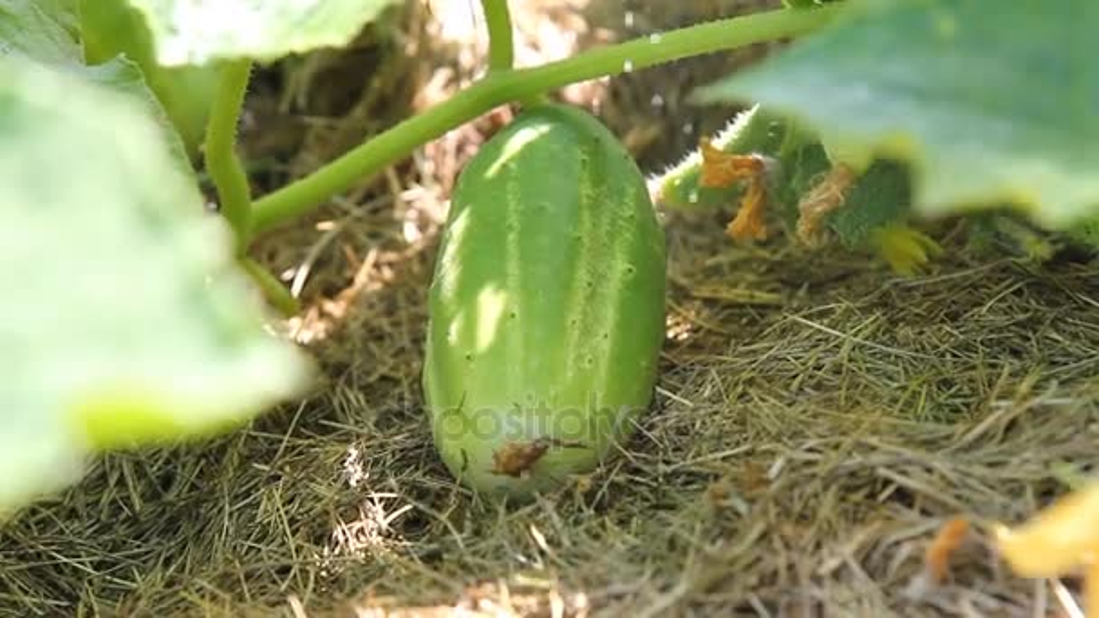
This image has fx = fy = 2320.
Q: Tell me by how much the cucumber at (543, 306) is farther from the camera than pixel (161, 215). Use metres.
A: Along the optical axis, the cucumber at (543, 306) is offset behind pixel (161, 215) by 0.142 m.
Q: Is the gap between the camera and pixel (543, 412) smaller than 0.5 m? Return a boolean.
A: false
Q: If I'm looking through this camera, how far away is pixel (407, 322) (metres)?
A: The range from the camera to pixel (407, 322) is 0.717 m.
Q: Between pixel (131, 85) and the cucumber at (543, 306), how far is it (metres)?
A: distance from the cucumber at (543, 306) to pixel (131, 85) is roughly 0.123 m
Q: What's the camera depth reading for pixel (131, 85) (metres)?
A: The depth of pixel (131, 85) is 0.609 m.
